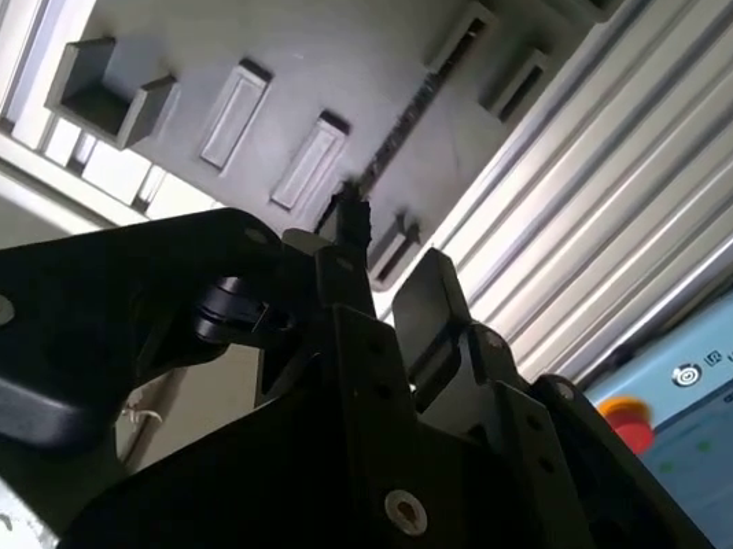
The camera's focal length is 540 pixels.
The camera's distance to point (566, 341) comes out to 0.354 m.
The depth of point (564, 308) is 0.343 m.
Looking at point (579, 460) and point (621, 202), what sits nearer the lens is point (579, 460).
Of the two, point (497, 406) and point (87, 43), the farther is point (87, 43).
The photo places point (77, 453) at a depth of 0.066 m.
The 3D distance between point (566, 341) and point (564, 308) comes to 0.026 m.
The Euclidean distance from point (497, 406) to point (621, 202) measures 0.259 m.
